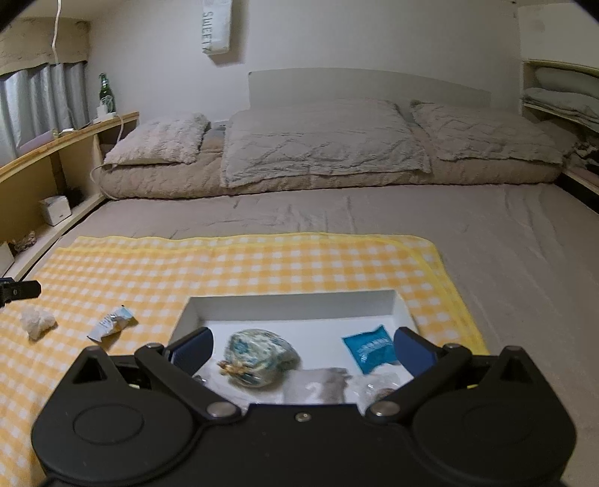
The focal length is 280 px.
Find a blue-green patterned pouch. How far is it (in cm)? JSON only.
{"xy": [260, 355], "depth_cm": 31.9}
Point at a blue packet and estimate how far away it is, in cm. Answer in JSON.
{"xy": [371, 348], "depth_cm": 35.2}
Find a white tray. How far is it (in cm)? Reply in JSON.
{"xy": [299, 304], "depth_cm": 41.3}
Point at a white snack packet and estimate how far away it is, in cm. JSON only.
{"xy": [112, 327], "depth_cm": 38.5}
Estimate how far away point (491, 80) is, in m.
0.956
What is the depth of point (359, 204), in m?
0.776
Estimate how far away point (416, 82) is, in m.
1.014
